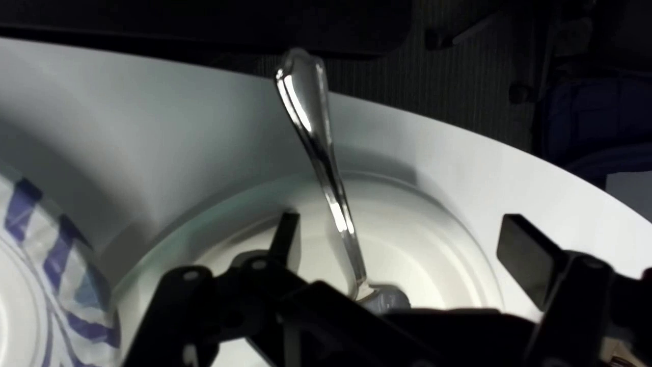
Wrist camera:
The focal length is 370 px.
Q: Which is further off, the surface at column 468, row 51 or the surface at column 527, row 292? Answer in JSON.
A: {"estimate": "surface at column 468, row 51"}
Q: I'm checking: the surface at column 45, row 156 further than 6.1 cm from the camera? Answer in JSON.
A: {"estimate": true}
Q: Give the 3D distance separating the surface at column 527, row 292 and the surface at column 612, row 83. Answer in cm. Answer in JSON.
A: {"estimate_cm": 125.8}
